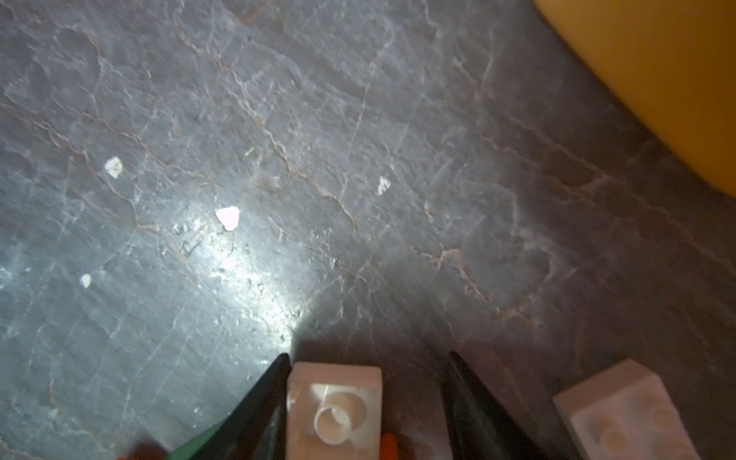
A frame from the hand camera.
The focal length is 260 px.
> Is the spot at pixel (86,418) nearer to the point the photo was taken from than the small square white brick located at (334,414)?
nope
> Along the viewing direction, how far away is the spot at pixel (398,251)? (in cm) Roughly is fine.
10
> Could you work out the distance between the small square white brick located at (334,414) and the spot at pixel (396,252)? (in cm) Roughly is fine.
5
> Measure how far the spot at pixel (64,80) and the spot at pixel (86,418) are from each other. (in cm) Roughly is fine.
13
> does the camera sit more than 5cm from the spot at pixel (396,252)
yep
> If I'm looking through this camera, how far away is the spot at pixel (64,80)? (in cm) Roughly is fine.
10
